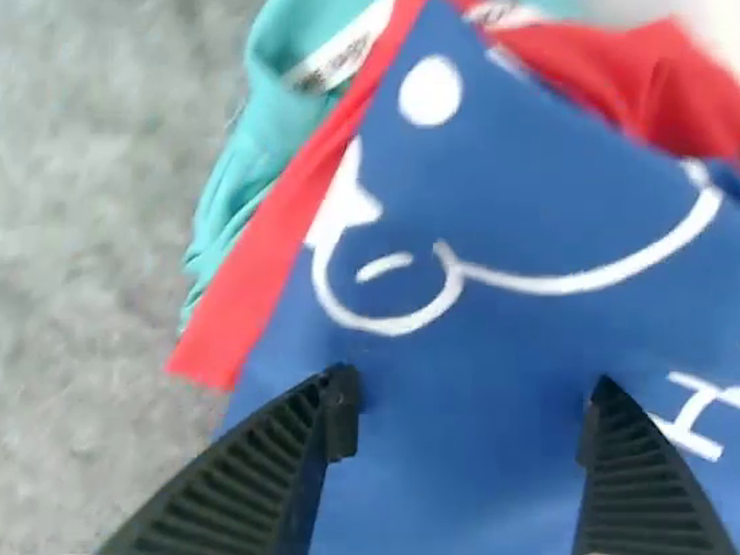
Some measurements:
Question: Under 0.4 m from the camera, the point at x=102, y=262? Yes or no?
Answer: yes

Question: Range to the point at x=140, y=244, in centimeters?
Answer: 21

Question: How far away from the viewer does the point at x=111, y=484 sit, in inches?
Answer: 10

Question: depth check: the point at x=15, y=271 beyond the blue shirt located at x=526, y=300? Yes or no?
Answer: yes

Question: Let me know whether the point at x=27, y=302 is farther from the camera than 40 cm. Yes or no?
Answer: no

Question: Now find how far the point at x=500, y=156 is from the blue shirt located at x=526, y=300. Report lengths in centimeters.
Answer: 3

